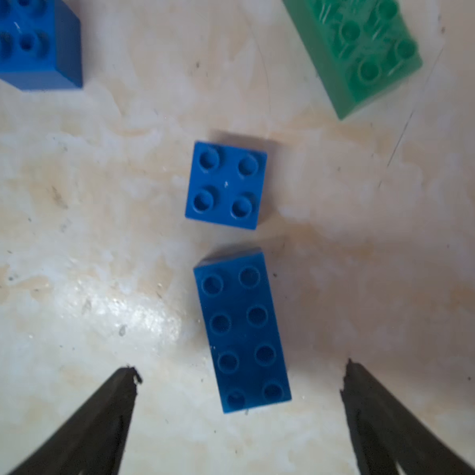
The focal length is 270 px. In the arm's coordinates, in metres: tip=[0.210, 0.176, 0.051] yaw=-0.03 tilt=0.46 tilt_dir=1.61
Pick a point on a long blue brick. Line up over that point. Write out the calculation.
Long blue brick: pixel (242, 331)
Going straight down, the gripper lands at: (238, 357)
Gap right in the picture ≈ 0.002 m
Gap up in the picture ≈ 0.011 m
Picture right, in the arm's axes = (cos(yaw), sin(yaw)) = (cos(-0.03), sin(-0.03)) = (1.000, -0.030)
Picture up, in the arm's axes = (-sin(yaw), cos(yaw)) = (0.030, 1.000)
Move = gap right × picture right + gap up × picture up = 0.002 × (1.000, -0.030) + 0.011 × (0.030, 1.000) = (0.002, 0.011) m
Goal = tip + move = (0.210, 0.176) + (0.002, 0.011) = (0.212, 0.187) m
Distance to move = √(0.002² + 0.011²) = 0.011 m
Lined up to begin with (within 0.02 m)? 0.011 < 0.02, so yes
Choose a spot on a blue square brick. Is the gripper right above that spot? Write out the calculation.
Blue square brick: pixel (225, 185)
Going straight down, the gripper lands at: (238, 357)
Gap right in the picture ≈ -0.006 m
Gap up in the picture ≈ 0.072 m
Picture right, in the arm's axes = (cos(yaw), sin(yaw)) = (cos(-0.03), sin(-0.03)) = (1.000, -0.030)
Picture up, in the arm's axes = (-sin(yaw), cos(yaw)) = (0.030, 1.000)
Move = gap right × picture right + gap up × picture up = -0.006 × (1.000, -0.030) + 0.072 × (0.030, 1.000) = (-0.004, 0.072) m
Goal = tip + move = (0.210, 0.176) + (-0.004, 0.072) = (0.206, 0.248) m
Distance to move = √((-0.004)² + 0.072²) = 0.072 m
Lined up (within 0.02 m)? 0.072 ≥ 0.02, so no
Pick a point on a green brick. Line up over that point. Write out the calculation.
Green brick: pixel (361, 49)
Going straight down, the gripper lands at: (238, 357)
Gap right in the picture ≈ 0.050 m
Gap up in the picture ≈ 0.125 m
Picture right, in the arm's axes = (cos(yaw), sin(yaw)) = (cos(-0.03), sin(-0.03)) = (1.000, -0.030)
Picture up, in the arm's axes = (-sin(yaw), cos(yaw)) = (0.030, 1.000)
Move = gap right × picture right + gap up × picture up = 0.050 × (1.000, -0.030) + 0.125 × (0.030, 1.000) = (0.054, 0.123) m
Goal = tip + move = (0.210, 0.176) + (0.054, 0.123) = (0.264, 0.299) m
Distance to move = √(0.054² + 0.123²) = 0.134 m
Lined up to begin with (within 0.02 m)? 0.134 ≥ 0.02, so no
